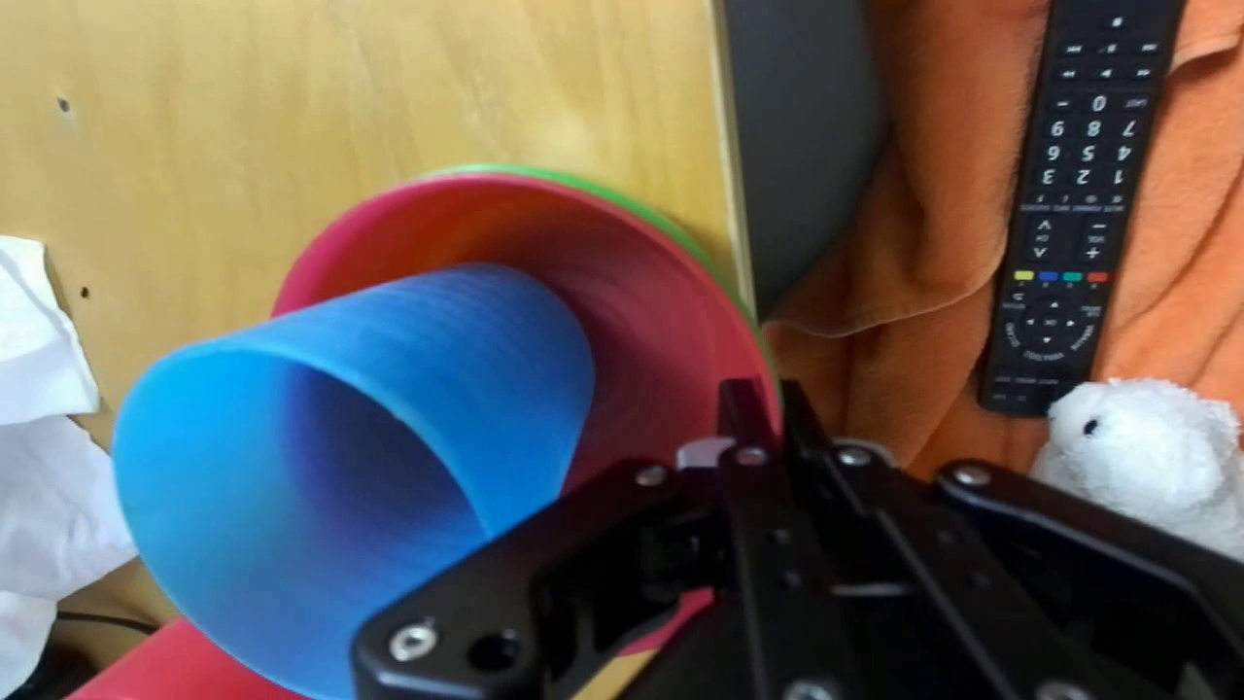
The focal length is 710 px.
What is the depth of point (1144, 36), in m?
0.298
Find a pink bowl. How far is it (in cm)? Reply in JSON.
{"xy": [662, 320], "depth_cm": 20.2}
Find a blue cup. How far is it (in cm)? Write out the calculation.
Position in the image: (505, 339)
Edges: (177, 606), (518, 271)
Apparent span = √((518 - 177)² + (606 - 271)²) = 478 px
Physical span ≈ 11.1 cm
Depth = focal length · physical span / apparent span = 710 · 11.1 / 478 = 16.5 cm
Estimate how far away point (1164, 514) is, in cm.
30.9
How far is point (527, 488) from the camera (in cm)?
15.1
